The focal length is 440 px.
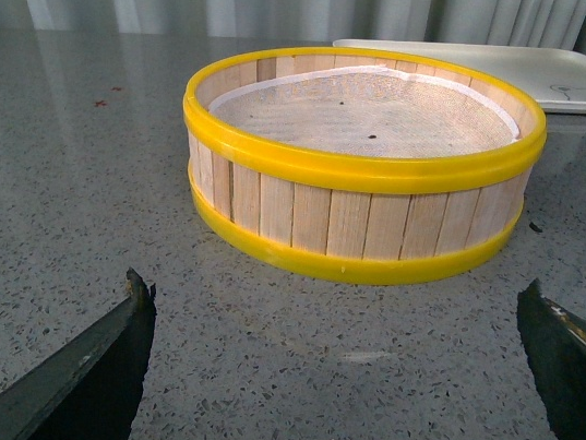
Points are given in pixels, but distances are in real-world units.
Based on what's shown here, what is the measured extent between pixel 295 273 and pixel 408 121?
175 mm

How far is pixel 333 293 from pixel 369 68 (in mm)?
233

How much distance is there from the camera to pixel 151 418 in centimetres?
15.4

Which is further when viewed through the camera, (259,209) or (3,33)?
(3,33)

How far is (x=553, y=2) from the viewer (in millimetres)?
685

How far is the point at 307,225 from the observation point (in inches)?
8.10

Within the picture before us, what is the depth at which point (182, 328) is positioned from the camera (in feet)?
0.620

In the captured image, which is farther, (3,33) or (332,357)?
(3,33)

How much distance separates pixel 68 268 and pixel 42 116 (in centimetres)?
23.4

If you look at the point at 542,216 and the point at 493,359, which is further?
the point at 542,216

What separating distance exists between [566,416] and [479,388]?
0.091 meters

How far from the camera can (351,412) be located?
0.159 meters

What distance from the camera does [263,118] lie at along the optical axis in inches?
12.88

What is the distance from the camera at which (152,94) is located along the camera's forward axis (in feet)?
1.469

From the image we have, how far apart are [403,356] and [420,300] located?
3.8 cm

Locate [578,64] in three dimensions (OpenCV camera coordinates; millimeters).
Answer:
(435, -236, 652)

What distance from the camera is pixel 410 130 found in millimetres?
320

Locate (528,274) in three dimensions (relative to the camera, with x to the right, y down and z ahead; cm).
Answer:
(12.6, 2.9, 23.1)

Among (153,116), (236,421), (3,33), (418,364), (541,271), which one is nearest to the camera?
(236,421)

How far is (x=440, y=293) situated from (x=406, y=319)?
0.028 m

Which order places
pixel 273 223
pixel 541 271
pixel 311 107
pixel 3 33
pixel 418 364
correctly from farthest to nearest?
1. pixel 3 33
2. pixel 311 107
3. pixel 541 271
4. pixel 273 223
5. pixel 418 364

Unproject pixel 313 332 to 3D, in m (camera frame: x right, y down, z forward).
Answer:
(0.009, 0.049, 0.190)

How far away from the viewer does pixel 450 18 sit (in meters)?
0.709
